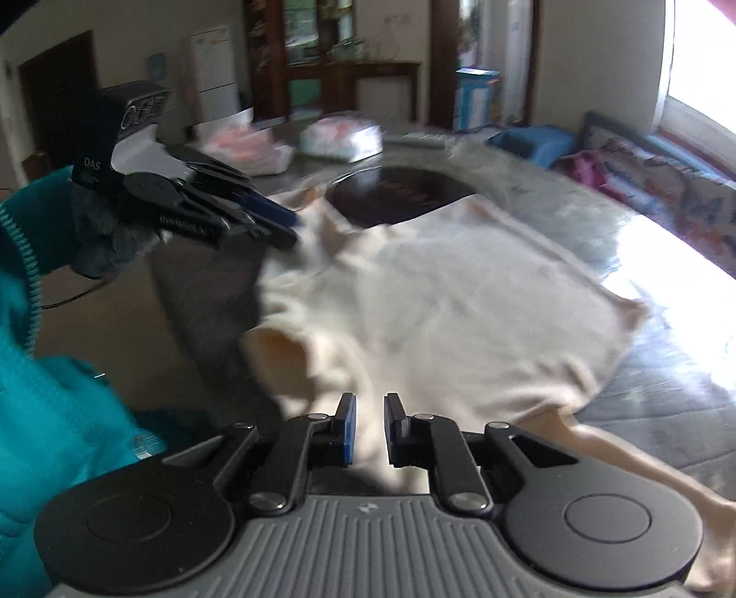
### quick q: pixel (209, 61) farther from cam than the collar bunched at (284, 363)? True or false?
true

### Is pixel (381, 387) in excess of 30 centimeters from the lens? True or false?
false

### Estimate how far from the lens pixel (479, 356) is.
25.7 centimeters

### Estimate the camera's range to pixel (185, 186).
21.0 centimeters

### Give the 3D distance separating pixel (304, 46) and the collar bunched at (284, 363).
535.8 centimeters

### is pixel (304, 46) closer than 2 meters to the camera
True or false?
false

